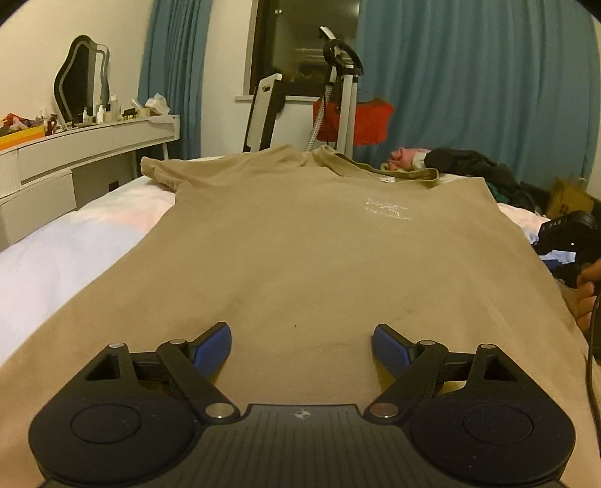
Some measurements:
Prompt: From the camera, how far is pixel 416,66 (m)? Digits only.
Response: 1.13

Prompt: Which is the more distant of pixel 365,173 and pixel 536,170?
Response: pixel 536,170

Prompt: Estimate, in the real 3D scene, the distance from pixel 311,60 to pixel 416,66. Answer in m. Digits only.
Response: 0.64

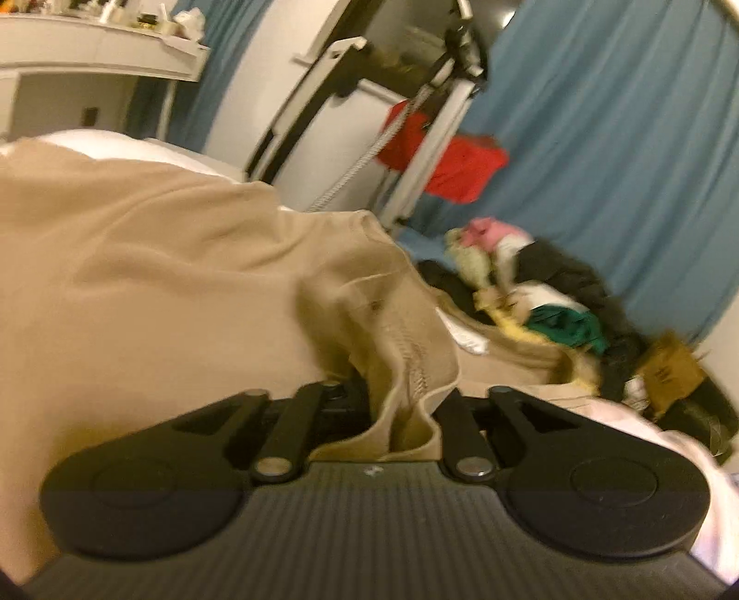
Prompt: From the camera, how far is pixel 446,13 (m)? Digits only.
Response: 1.10

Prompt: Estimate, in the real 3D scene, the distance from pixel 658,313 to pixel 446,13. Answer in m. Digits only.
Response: 1.67

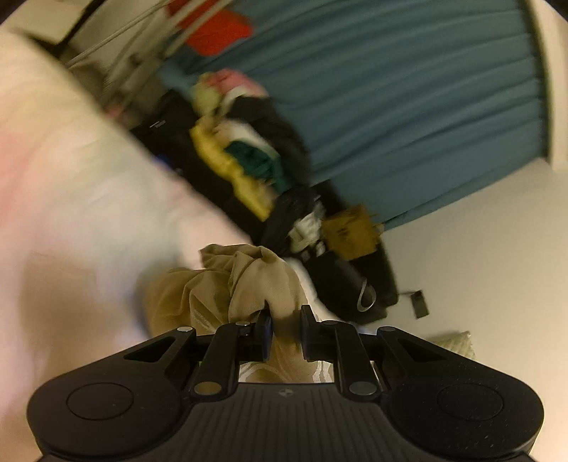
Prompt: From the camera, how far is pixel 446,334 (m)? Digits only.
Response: 1.26

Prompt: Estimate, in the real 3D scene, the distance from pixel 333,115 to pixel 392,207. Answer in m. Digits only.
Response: 0.84

